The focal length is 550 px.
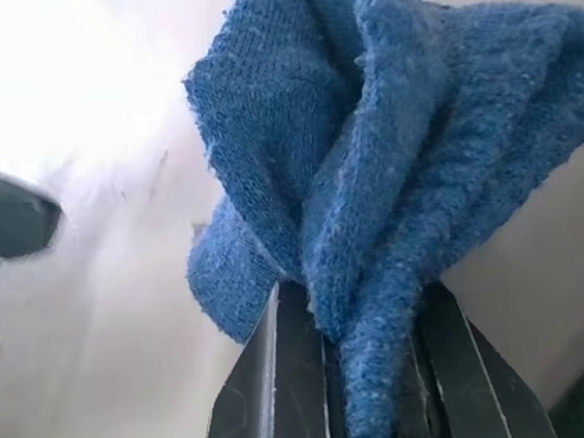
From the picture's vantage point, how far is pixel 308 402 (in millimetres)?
60

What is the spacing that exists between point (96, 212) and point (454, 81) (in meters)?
0.194

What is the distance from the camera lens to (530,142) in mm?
72

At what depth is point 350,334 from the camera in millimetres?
65

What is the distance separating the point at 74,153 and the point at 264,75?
0.674ft

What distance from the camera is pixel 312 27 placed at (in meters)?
0.091

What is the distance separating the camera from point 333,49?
9.1 centimetres

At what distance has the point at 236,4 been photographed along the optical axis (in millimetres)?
89

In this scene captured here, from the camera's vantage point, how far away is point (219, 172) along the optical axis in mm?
83

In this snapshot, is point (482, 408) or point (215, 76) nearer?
point (482, 408)

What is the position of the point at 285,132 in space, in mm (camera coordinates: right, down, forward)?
(-1, -13, 85)

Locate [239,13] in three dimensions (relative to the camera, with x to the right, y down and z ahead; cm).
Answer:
(-0.8, -3.3, 8.8)

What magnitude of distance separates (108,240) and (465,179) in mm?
184

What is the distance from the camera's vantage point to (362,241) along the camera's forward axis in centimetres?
6.6

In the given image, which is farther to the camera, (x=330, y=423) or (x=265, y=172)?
(x=265, y=172)

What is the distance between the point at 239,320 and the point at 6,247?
0.107 meters

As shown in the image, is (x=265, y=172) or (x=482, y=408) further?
(x=265, y=172)

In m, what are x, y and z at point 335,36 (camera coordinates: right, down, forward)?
(0.007, -0.030, 0.091)

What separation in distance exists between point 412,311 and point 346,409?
1.4 cm

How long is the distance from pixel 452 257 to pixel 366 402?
0.024 metres

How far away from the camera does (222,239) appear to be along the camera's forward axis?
113mm
